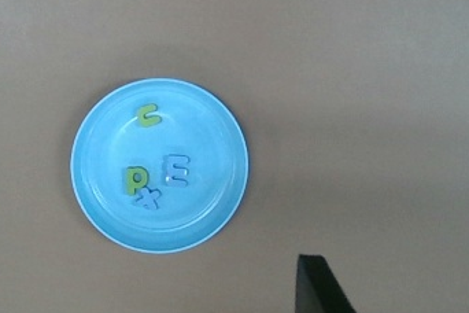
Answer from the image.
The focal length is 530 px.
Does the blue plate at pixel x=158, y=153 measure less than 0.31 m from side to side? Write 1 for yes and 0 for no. 1
